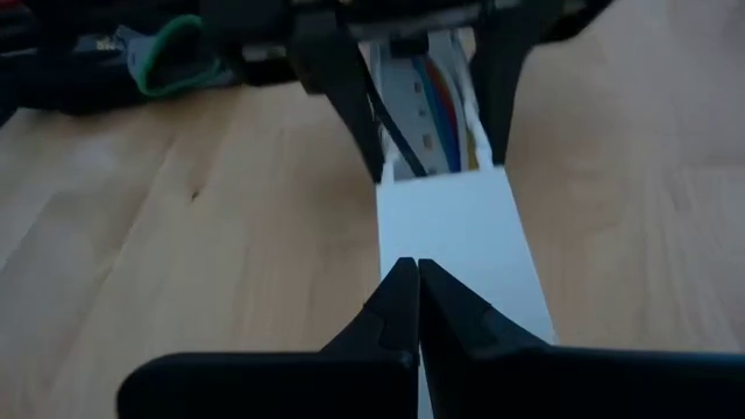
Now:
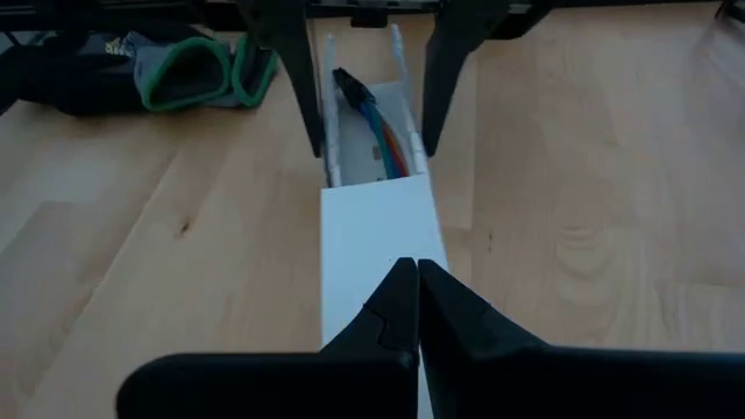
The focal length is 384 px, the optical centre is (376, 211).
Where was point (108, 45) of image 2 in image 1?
[99, 43]
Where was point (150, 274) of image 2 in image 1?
[166, 240]
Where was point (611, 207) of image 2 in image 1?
[610, 116]
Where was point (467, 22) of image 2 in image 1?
moved
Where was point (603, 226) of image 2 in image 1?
[605, 133]
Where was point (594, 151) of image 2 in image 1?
[585, 71]
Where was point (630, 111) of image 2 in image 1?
[615, 32]
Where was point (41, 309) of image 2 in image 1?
[63, 287]
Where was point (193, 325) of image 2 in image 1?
[215, 278]
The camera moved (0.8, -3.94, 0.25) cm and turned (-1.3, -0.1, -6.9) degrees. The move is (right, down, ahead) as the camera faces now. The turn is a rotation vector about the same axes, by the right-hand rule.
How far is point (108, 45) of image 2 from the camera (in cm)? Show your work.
In image 1: (99, 43)
Lens distortion: small
Corrected for the turn = (99, 43) rotated by (1.3, 0.1, 6.9) degrees = (120, 0)
Disparity in y = 0 - 45 = -45 px
Pixels from centre = 0 - 211 = -211 px
Depth = (focal length * move down - pixels from centre * move ahead) / disparity = (384 * (-3.94) - (-211) * 0.25) / (-45) = (-1512.96 - (-52.75)) / (-45) = -1460.21 / (-45) = 32.4 cm
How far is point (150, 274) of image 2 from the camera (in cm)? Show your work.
In image 1: (166, 240)
Lens distortion: small
Corrected for the turn = (166, 240) rotated by (1.3, 0.1, 6.9) degrees = (166, 206)
Disparity in y = 206 - 274 = -68 px
Pixels from centre = 206 - 211 = -5 px
Depth = (focal length * move down - pixels from centre * move ahead) / disparity = (384 * (-3.94) - (-5) * 0.25) / (-68) = (-1512.96 - (-1.25)) / (-68) = -1511.71 / (-68) = 22.2 cm
